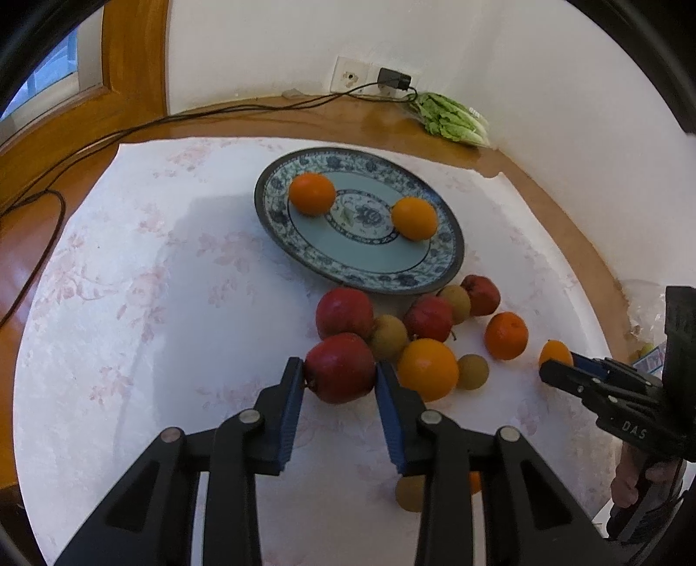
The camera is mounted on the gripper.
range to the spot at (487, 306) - 17.5 cm
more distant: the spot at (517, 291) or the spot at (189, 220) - the spot at (517, 291)
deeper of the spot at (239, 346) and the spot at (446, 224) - the spot at (446, 224)
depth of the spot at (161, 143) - 23.5 cm
